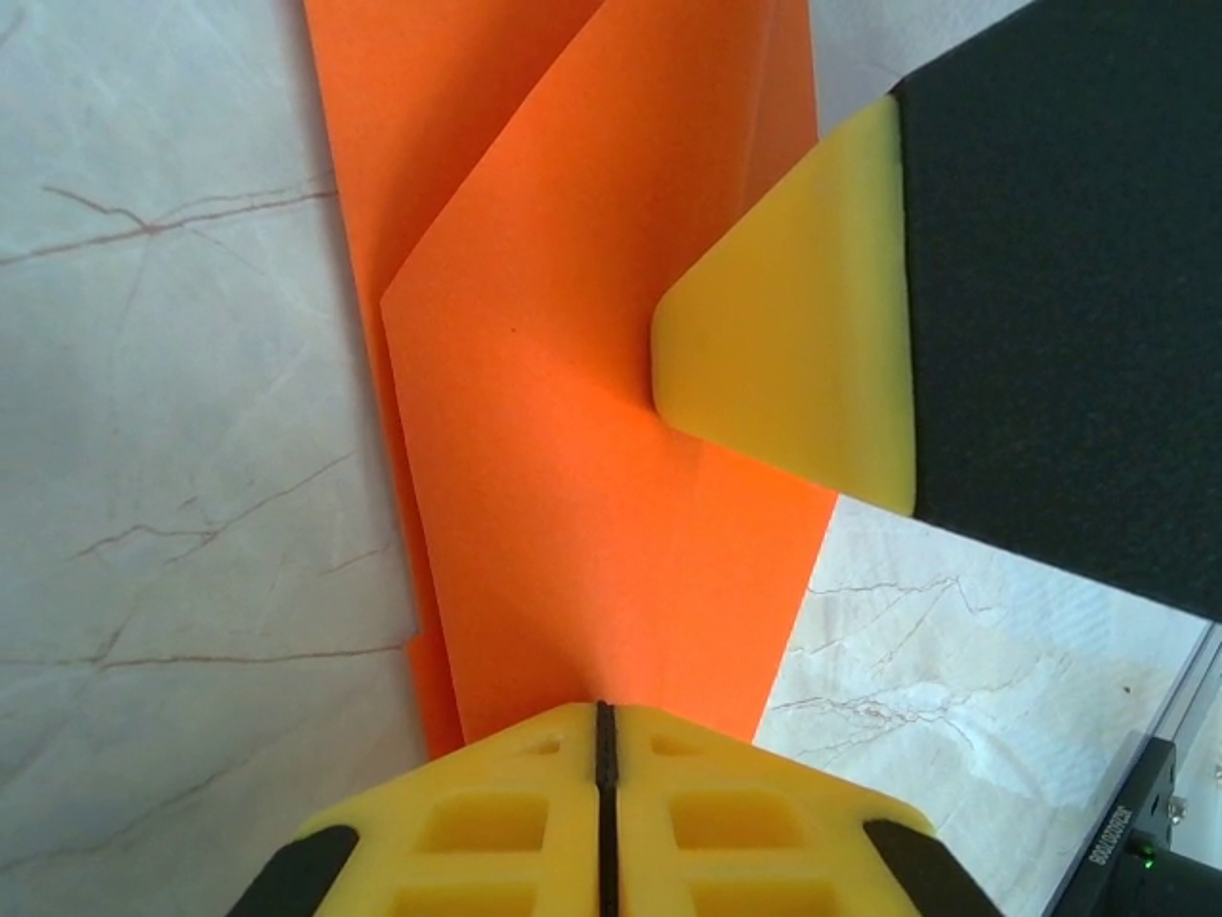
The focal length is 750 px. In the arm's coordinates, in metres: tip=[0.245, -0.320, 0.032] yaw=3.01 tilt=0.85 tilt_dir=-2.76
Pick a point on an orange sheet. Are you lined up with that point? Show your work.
Orange sheet: pixel (545, 153)
Where the gripper would land if lowered vertically: (529, 710)
Gap right in the image ≈ 0.000 m
Gap up in the image ≈ 0.074 m
Image right, in the arm's axes = (cos(yaw), sin(yaw)) = (cos(3.01), sin(3.01)) = (-0.991, 0.131)
Image up, in the arm's axes = (-sin(yaw), cos(yaw)) = (-0.131, -0.991)
Move = gap right * image right + gap up * image up = 0.000 * (-0.991, 0.131) + 0.074 * (-0.131, -0.991) = (-0.010, -0.073) m
New position = tip + move = (0.245, -0.320) + (-0.010, -0.073) = (0.235, -0.393) m
Length of the move = sqrt((-0.010)^2 + (-0.073)^2) = 0.074 m
Lined up (within 0.02 m)? 0.074 >= 0.02, so no
